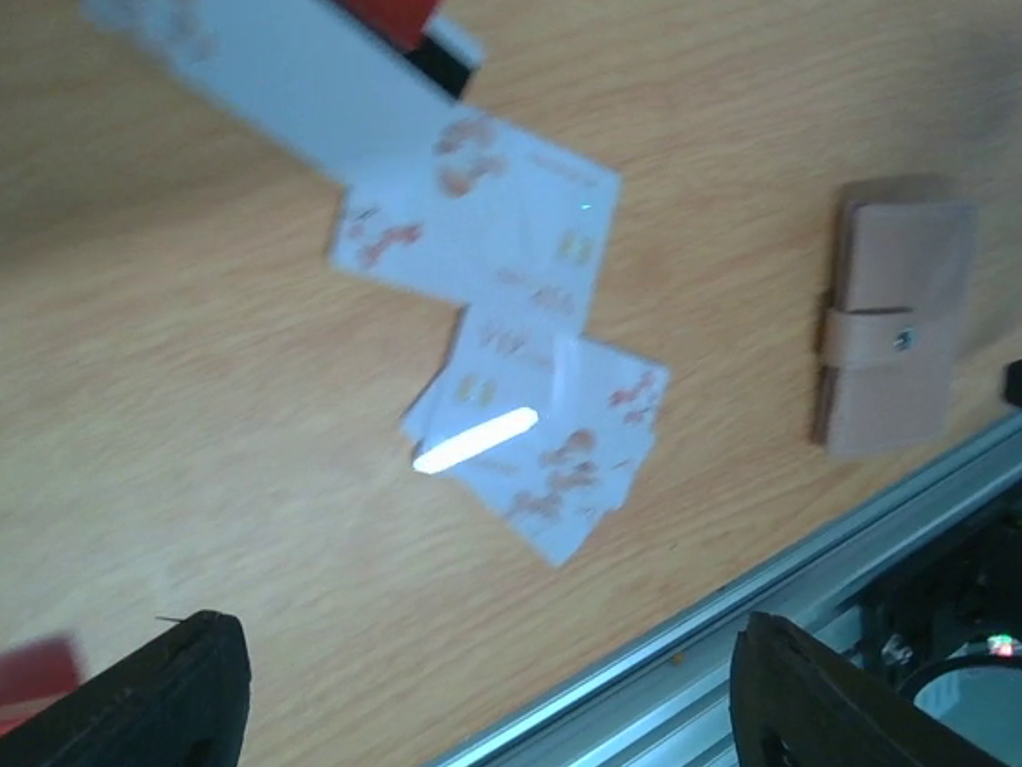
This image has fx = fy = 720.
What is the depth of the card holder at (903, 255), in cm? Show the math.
Real size ≈ 10.6 cm
Edges: (873, 452), (913, 204)
Apparent size = √((913 - 873)² + (452 - 204)²) = 251 px
Depth = focal length · real size / apparent size = 720 · 10.6 / 251 = 30.4 cm
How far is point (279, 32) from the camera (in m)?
0.174
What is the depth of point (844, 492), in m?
0.329
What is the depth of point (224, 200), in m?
0.177
